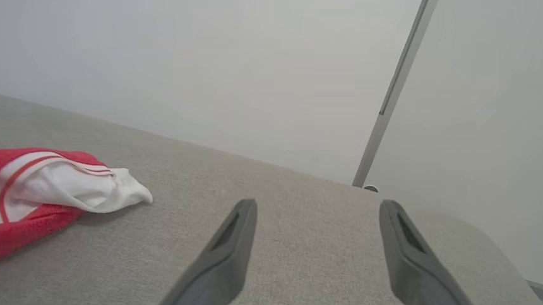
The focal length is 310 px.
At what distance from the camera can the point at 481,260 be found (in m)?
0.38

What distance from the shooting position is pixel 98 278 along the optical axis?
0.815 ft

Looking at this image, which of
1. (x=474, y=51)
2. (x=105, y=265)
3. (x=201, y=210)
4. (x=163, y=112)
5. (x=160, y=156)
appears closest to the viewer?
(x=105, y=265)

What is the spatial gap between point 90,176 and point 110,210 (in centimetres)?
3.6

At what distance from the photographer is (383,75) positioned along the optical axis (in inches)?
23.53

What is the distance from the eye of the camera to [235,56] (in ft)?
2.07

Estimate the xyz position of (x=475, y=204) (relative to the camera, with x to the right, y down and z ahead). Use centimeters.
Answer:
(48.0, 12.4, 68.3)

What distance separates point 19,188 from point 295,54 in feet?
1.58

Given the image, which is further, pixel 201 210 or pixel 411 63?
pixel 411 63

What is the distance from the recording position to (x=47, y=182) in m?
0.25

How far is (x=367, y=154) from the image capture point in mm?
673

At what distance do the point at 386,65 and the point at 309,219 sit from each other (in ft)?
1.24

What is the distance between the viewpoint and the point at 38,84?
71.9 cm

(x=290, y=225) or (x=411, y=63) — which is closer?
(x=290, y=225)

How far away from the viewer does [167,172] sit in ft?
1.29

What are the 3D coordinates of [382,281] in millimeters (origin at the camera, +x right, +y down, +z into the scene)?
(111, 130, 301)

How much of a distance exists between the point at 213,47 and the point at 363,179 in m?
0.42

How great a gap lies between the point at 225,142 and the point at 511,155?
24.80 inches

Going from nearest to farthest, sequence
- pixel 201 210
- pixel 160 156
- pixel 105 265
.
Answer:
pixel 105 265
pixel 201 210
pixel 160 156

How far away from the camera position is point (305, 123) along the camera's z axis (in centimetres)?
66.9

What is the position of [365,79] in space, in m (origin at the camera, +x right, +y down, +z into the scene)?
(0.188, -0.146, 0.608)

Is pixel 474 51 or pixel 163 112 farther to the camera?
pixel 163 112

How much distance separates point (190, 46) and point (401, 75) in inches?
16.42
